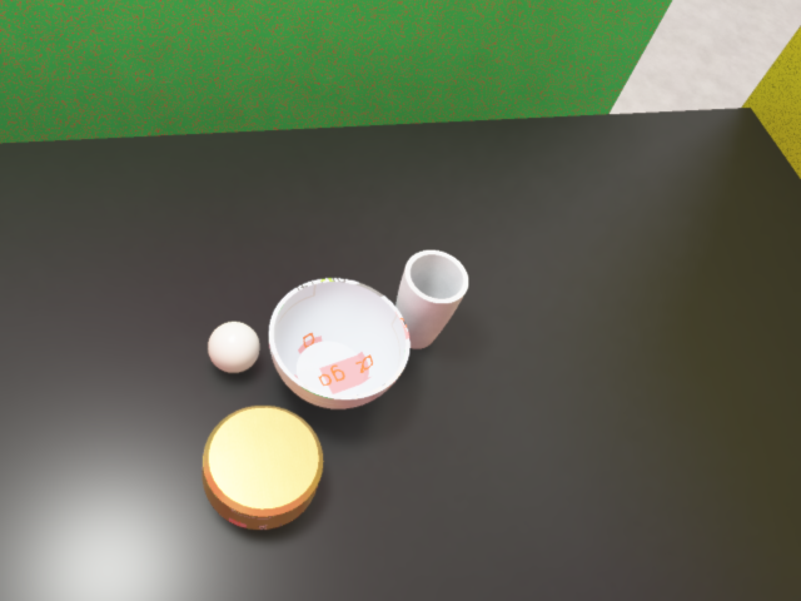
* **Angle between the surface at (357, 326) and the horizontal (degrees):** 59
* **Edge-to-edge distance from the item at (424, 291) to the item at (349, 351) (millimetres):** 9
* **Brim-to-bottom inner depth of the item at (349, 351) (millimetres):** 53
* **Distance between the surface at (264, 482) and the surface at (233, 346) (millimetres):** 111
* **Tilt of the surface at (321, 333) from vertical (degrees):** 38
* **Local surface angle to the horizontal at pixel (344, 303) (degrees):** 70
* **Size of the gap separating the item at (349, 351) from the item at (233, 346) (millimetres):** 12
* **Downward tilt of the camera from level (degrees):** 53
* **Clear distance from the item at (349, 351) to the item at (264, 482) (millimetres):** 13
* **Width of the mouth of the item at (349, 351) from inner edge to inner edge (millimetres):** 102
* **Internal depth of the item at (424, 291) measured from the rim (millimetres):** 73
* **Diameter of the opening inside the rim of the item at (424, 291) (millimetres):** 44
